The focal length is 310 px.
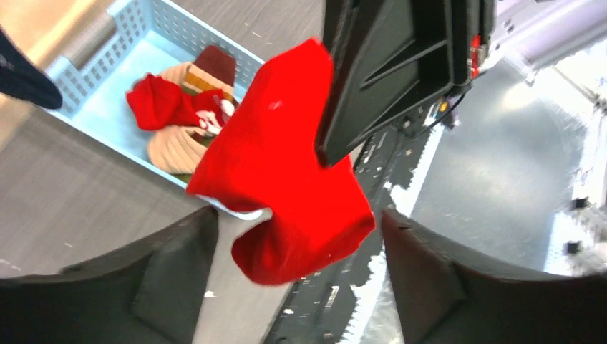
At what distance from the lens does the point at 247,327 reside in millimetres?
439

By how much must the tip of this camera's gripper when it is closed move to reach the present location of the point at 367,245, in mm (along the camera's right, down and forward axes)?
(111, 103, 373)

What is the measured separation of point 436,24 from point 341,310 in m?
0.447

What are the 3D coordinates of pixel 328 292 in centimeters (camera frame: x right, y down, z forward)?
(4.0, 18.6, 48.5)

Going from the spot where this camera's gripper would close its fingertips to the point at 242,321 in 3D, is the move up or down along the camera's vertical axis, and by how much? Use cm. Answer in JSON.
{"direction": "down", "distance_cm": 19.2}

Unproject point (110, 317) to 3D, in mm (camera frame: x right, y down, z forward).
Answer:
(-42, 31, 67)

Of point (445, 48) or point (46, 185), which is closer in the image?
point (445, 48)

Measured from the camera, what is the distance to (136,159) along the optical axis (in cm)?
36.2

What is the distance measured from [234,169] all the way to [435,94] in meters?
0.106

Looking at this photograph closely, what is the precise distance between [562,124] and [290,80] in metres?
0.926

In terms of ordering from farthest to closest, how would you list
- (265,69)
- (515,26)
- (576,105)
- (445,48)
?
(576,105), (515,26), (445,48), (265,69)

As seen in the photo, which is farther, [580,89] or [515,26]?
[580,89]

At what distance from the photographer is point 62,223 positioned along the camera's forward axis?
0.395m

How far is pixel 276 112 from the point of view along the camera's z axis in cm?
11.2

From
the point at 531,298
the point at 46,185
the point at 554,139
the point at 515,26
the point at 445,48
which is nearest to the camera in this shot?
the point at 531,298

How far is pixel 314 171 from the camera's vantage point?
0.429 feet

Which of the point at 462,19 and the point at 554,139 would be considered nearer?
the point at 462,19

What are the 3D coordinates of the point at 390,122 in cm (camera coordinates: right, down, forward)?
(4.2, -2.5, 14.9)

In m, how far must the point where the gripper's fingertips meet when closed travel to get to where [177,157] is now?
0.310

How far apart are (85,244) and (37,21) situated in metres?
0.322

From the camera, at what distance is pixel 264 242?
0.125m

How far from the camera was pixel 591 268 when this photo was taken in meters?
0.663

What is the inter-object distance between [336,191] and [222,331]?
0.379 metres

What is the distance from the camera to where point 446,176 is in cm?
61.0

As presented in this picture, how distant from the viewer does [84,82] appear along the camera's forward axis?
40.3cm

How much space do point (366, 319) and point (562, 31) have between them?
0.770m

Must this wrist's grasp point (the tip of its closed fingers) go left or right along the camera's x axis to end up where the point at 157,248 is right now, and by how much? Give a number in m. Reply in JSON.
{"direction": "left", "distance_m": 0.041}
